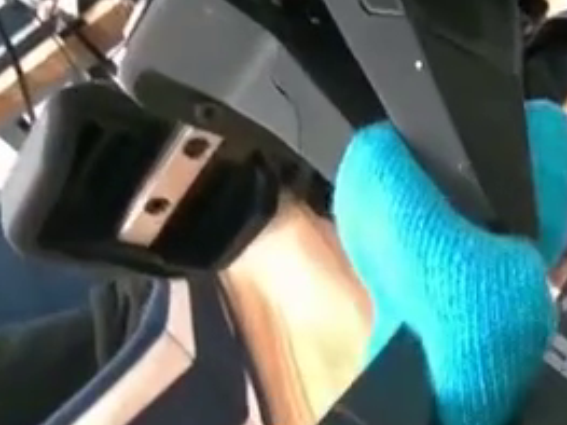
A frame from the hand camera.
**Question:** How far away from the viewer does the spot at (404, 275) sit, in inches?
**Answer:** About 3.6 inches

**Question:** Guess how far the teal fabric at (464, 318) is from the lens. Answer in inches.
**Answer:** About 3.2 inches

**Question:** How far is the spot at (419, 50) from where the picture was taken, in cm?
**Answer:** About 10.4 centimeters

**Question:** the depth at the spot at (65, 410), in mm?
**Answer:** About 325 millimeters

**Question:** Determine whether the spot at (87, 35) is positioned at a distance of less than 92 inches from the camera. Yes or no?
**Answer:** Yes

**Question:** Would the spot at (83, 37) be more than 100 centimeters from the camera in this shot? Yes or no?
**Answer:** Yes

